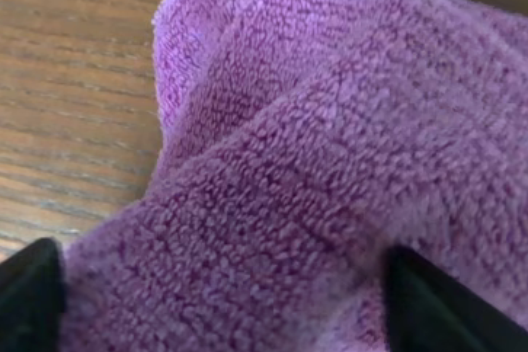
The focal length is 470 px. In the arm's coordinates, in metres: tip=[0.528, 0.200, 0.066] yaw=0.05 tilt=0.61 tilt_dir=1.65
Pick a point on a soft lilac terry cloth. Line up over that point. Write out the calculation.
Soft lilac terry cloth: pixel (387, 115)
Spot straight below the gripper: (221, 280)
Error right in the image ≈ 0.033 m
Error up in the image ≈ 0.032 m
Image right, in the arm's axes = (cos(yaw), sin(yaw)) = (cos(0.05), sin(0.05)) = (0.999, 0.050)
Image up, in the arm's axes = (-sin(yaw), cos(yaw)) = (-0.050, 0.999)
Move = error right · image right + error up · image up = 0.033 · (0.999, 0.050) + 0.032 · (-0.050, 0.999) = (0.031, 0.034) m
Goal = tip + move = (0.528, 0.200) + (0.031, 0.034) = (0.559, 0.234) m
Length of the move = √(0.031² + 0.034²) = 0.046 m
Lined up before the move (within 0.02 m)? 0.046 ≥ 0.02, so no
